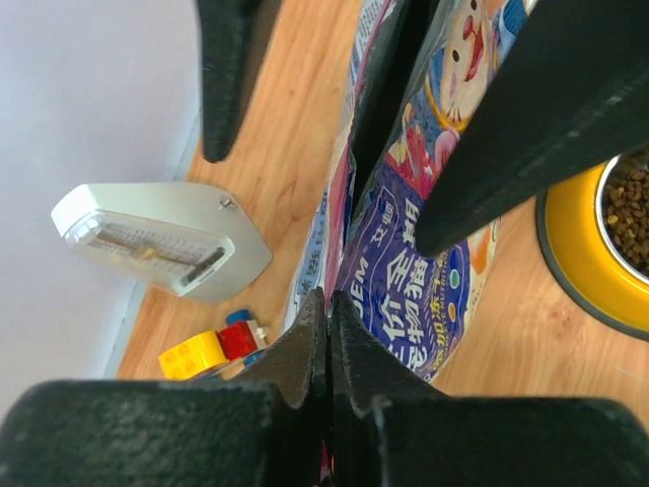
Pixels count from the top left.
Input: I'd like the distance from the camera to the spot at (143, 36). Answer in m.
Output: 0.447
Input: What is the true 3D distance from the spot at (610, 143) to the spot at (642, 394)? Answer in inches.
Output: 14.9
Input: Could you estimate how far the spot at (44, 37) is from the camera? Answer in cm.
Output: 36.4
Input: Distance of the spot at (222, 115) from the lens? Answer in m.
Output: 0.095
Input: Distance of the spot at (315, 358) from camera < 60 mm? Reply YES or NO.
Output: NO
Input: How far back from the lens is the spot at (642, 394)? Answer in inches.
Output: 13.9
